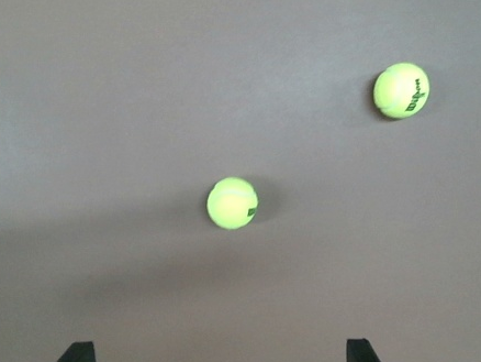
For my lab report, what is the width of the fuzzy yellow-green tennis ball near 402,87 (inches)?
Around 2.6 inches.
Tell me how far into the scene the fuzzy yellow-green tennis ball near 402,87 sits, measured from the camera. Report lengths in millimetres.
Around 532 millimetres.
